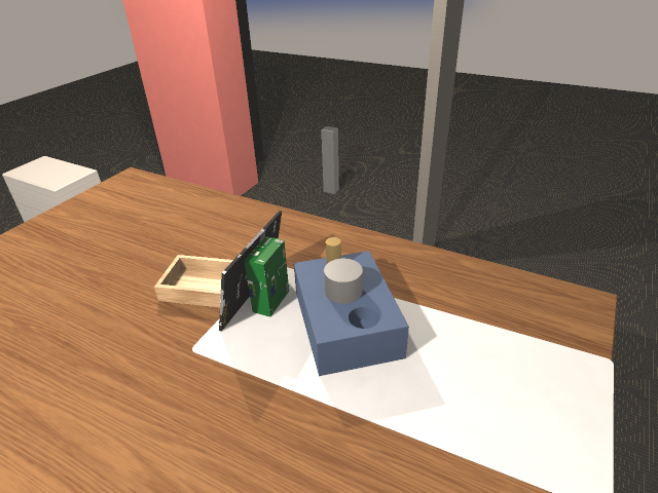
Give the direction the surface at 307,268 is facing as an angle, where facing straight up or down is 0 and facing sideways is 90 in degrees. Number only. 0
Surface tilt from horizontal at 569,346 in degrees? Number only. 2
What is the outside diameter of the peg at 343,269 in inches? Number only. 2.1
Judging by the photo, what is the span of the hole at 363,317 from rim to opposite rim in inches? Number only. 1.6
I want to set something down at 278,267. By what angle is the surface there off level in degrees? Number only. 90
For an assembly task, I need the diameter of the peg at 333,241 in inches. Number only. 0.9
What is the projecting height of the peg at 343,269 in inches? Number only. 1.5
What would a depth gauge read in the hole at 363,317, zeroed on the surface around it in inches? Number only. 0.9
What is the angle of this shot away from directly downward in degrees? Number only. 55
